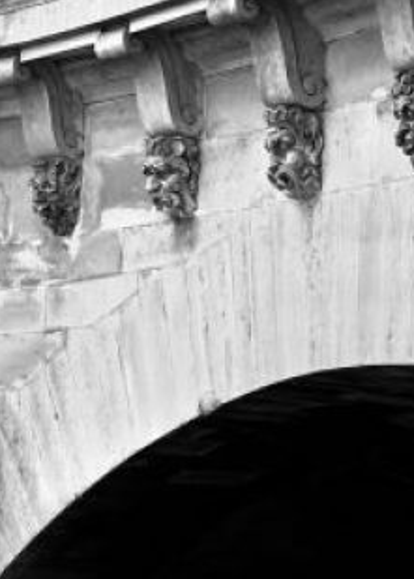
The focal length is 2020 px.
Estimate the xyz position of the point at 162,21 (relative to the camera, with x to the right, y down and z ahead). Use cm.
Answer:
(-23, -137, 1046)

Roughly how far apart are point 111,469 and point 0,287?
1.57 m

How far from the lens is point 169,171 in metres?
10.8

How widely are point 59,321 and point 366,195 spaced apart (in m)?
2.58

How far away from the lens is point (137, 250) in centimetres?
1103

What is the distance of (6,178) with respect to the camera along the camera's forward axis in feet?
39.3

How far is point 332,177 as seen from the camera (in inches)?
385

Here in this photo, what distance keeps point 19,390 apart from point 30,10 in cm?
213

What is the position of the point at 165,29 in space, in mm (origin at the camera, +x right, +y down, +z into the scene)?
(-213, -1347, 10552)

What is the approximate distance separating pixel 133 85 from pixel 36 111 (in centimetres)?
74

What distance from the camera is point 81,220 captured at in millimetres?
11458

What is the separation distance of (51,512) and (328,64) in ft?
9.76

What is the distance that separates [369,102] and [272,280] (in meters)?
1.00

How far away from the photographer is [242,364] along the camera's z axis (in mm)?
10050

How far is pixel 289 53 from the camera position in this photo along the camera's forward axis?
996 cm

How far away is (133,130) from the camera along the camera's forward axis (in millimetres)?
11236

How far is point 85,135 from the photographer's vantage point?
1150 cm

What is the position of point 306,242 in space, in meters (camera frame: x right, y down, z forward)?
(0.48, -0.23, 9.80)
